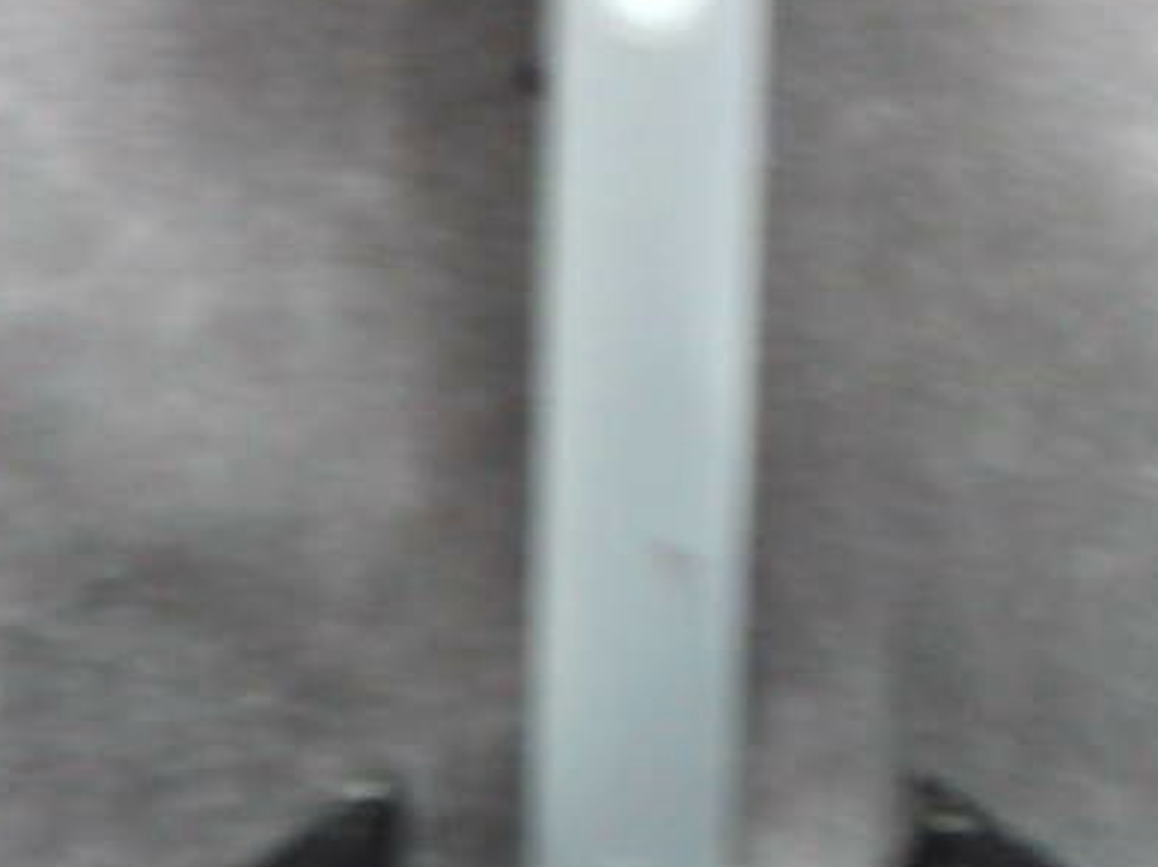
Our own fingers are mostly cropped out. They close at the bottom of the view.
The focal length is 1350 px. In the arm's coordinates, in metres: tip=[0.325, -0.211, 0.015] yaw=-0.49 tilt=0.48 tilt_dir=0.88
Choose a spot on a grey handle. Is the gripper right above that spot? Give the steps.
Grey handle: pixel (635, 588)
Going straight down, the gripper lands at: (649, 830)
Error right in the image ≈ -0.002 m
Error up in the image ≈ 0.023 m
Image right, in the arm's axes = (cos(yaw), sin(yaw)) = (cos(-0.49), sin(-0.49)) = (0.882, -0.471)
Image up, in the arm's axes = (-sin(yaw), cos(yaw)) = (0.471, 0.882)
Move = error right * image right + error up * image up = -0.002 * (0.882, -0.471) + 0.023 * (0.471, 0.882) = (0.009, 0.021) m
Target = tip + move = (0.325, -0.211) + (0.009, 0.021) = (0.334, -0.190) m
Distance to move = sqrt(0.009^2 + 0.021^2) = 0.023 m
Lined up (within 0.02 m)? 0.023 >= 0.02, so no
